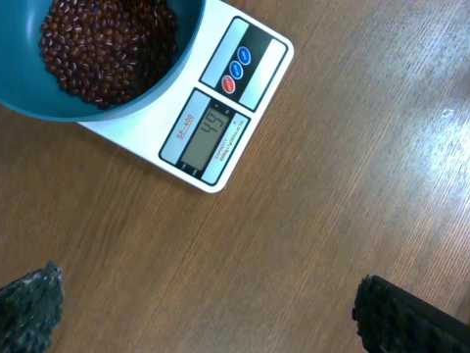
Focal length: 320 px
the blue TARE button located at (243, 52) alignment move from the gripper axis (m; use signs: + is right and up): [0.03, 0.05]
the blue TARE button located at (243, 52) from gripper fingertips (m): 0.23
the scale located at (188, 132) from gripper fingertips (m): 0.19
